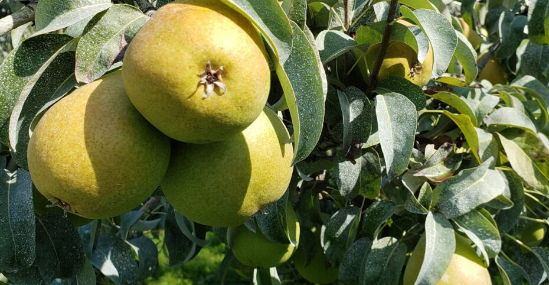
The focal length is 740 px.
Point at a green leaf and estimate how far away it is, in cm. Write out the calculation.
Pixel: (303, 94)
Opposite edges: (296, 25), (307, 155)
Span in pixels = sqrt((307 - 296)**2 + (155 - 25)**2) = 130 px
Actual span ~ 7.2 cm
Distance = focal length * actual span / span in pixels = 740 * 7.2 / 130 = 41.0 cm
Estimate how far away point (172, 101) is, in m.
0.371
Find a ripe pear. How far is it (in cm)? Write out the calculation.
Pixel: (97, 151)
Opposite edges: (30, 138), (166, 165)
Span in pixels = sqrt((166 - 30)**2 + (165 - 138)**2) = 139 px
Actual span ~ 7.4 cm
Distance = focal length * actual span / span in pixels = 740 * 7.4 / 139 = 39.4 cm
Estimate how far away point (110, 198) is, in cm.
39.9
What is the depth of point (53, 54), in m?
0.443
